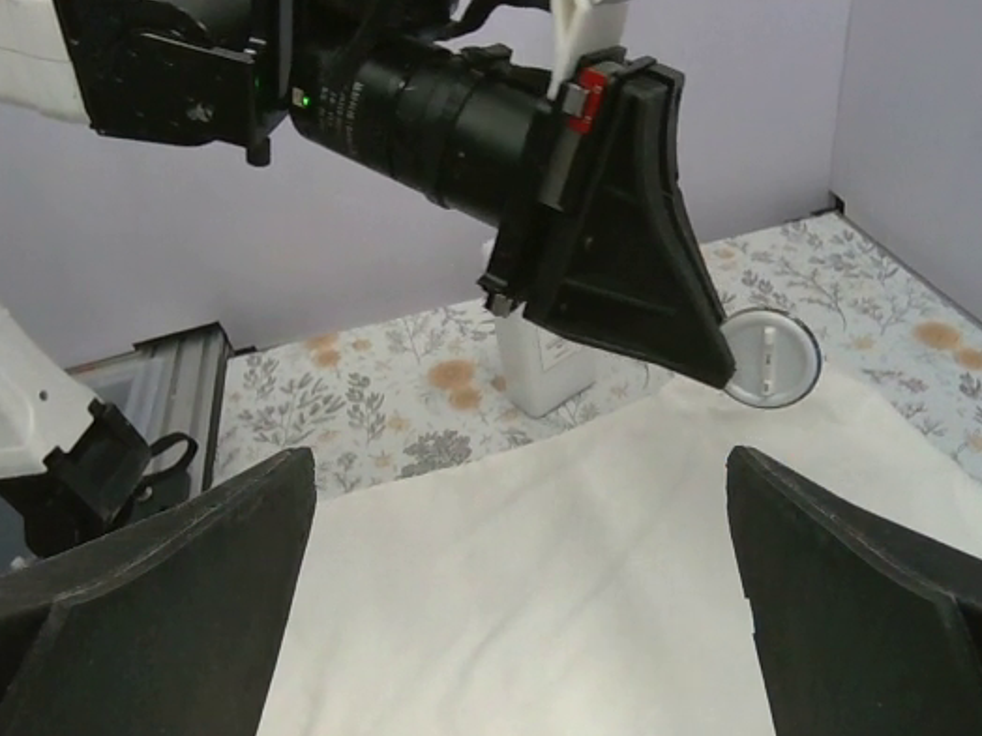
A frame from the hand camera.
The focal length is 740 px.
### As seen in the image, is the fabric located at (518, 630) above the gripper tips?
no

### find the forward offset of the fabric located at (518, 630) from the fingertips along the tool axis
102 mm

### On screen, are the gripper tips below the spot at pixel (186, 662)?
no

